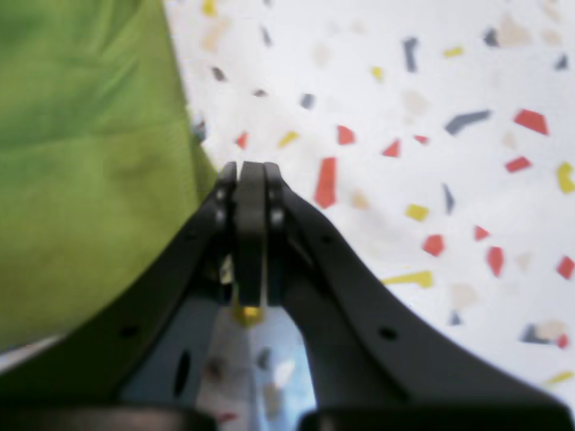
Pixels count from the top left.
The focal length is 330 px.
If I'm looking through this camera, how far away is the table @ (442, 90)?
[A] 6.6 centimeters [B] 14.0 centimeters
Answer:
[B]
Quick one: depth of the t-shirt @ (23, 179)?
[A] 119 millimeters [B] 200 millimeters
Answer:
[A]
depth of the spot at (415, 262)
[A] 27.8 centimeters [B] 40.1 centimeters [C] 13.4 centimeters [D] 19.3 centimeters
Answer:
[C]
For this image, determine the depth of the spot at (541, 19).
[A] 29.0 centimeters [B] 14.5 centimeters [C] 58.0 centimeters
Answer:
[B]
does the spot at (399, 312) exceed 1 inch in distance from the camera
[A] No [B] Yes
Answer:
[B]
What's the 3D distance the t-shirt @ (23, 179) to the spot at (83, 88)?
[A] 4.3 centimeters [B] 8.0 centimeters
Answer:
[A]
